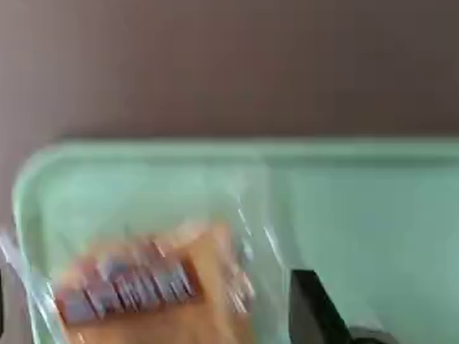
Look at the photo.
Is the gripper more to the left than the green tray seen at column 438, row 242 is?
yes
